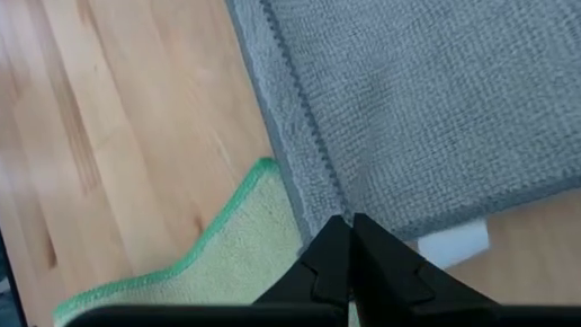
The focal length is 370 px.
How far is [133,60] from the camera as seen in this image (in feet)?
0.692

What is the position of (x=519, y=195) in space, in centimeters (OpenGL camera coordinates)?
(7.0, -1.0, -10.8)

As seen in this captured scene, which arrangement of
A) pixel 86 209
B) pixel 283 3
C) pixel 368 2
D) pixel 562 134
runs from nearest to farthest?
pixel 562 134, pixel 368 2, pixel 283 3, pixel 86 209

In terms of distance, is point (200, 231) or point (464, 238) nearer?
point (464, 238)

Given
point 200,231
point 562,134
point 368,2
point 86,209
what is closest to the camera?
point 562,134

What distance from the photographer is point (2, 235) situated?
0.347m

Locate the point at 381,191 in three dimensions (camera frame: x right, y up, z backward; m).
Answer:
(0.033, -0.010, -0.131)

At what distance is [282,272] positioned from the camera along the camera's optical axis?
0.161m

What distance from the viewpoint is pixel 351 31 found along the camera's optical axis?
0.135 m

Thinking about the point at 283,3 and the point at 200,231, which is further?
the point at 200,231

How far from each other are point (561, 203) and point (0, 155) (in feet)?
1.331

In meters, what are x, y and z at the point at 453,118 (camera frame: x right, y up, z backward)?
(0.053, 0.015, -0.117)

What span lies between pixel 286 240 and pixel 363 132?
0.192 feet

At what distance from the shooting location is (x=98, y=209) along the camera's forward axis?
0.813 ft

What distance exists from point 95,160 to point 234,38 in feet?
0.455

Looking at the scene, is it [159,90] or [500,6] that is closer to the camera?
[500,6]

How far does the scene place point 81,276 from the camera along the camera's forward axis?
270mm

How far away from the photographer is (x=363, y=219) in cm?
10.0

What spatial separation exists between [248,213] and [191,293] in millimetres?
59

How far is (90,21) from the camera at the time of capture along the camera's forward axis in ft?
0.759

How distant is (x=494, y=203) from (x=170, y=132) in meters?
0.158

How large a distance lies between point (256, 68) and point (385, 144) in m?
0.066

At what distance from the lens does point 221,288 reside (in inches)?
7.15
